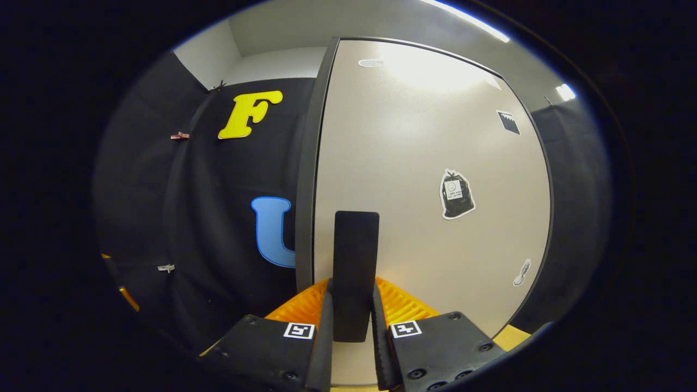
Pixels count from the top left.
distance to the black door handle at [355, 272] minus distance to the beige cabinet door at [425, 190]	-4.7 cm.
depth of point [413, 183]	15.1 cm.
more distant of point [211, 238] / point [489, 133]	Point [211, 238].
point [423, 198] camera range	14.9 cm.
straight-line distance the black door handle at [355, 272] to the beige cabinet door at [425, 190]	9.9 cm.
